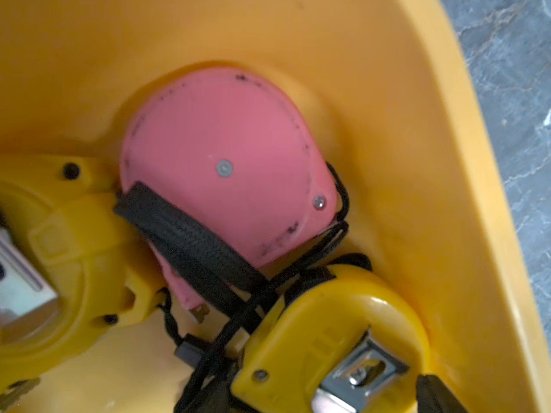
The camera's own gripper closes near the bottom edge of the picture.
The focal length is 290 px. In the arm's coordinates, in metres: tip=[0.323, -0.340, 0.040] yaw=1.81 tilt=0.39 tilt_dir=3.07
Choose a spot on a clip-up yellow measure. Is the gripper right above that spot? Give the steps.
Clip-up yellow measure: pixel (337, 348)
Going straight down, the gripper lands at: (319, 396)
Error right in the picture: about 0.005 m
Error up in the picture: about 0.017 m
Picture right, in the arm's axes = (cos(yaw), sin(yaw)) = (cos(1.81), sin(1.81)) = (-0.237, 0.972)
Picture up, in the arm's axes = (-sin(yaw), cos(yaw)) = (-0.972, -0.237)
Move = error right * picture right + error up * picture up = 0.005 * (-0.237, 0.972) + 0.017 * (-0.972, -0.237) = (-0.018, 0.001) m
Goal = tip + move = (0.323, -0.340) + (-0.018, 0.001) = (0.305, -0.339) m
Length of the move = sqrt((-0.018)^2 + 0.001^2) = 0.018 m
Lined up (within 0.02 m)? 0.018 < 0.02, so yes
